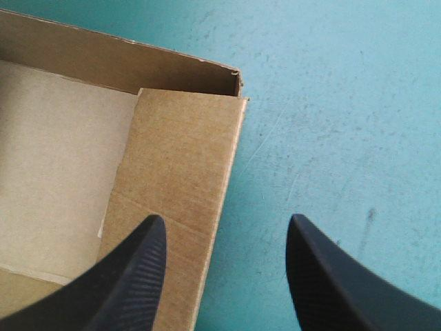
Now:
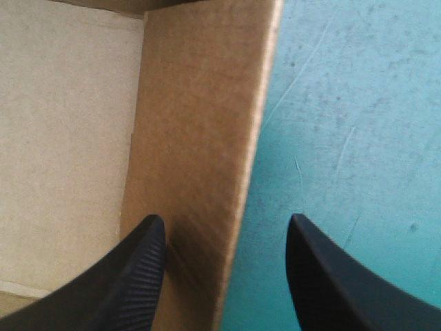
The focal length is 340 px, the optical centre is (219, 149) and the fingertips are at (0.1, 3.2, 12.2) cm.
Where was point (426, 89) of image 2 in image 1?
[340, 153]
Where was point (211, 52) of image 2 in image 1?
[207, 117]
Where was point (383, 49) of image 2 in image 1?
[313, 129]
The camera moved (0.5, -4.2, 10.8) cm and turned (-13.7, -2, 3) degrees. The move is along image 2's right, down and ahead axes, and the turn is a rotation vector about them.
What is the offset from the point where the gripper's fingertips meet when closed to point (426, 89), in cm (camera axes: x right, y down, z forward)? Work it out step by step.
Same point in image 1: (340, 153)
Lens distortion: small
With the camera's turn undone = (340, 153) rotated by (13.7, 2, -3) degrees = (355, 63)
Parallax in x = 355 − 426 = -71 px
Pixels from centre = 355 − 219 = 136 px
Depth = (focal length × move right − pixels from centre × move ahead) ÷ parallax = (340 × 0.5 − 136 × 10.8) ÷ (-71) = (170 − 1468.8) ÷ (-71) = -1298.8 ÷ (-71) = 18.3 cm
Right of the camera = (x − centre x) × depth ÷ focal length = (426 − 219) × 18.3 ÷ 340 = 11.1 cm
Down from the camera = (y − centre y) × depth ÷ focal length = (89 − 149) × 18.3 ÷ 340 = -3.2 cm
Offset = (right, down, depth) − fingertips = (11.1, -3.2, 18.3) − (0.1, 3.2, 12.2) = (11.0, -6.4, 6.1) cm
Would the fingertips close on that exact spot? no
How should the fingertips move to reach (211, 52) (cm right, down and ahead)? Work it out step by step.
Same point in image 1: (207, 117)
Lens distortion: small, but there's too little parallax to triangulate reliably
Depth ≈ 10.9 cm
Right of the camera = (x − centre x) × depth ÷ focal length = (211 − 219) × 10.9 ÷ 340 = -0.3 cm
Down from the camera = (y − centre y) × depth ÷ focal length = (52 − 149) × 10.9 ÷ 340 = -3.1 cm
Offset = (right, down, depth) − fingertips = (-0.3, -3.1, 10.9) − (0.1, 3.2, 12.2) = (-0.4, -6.3, -1.3) cm
Would the fingertips close on that exact spot? no
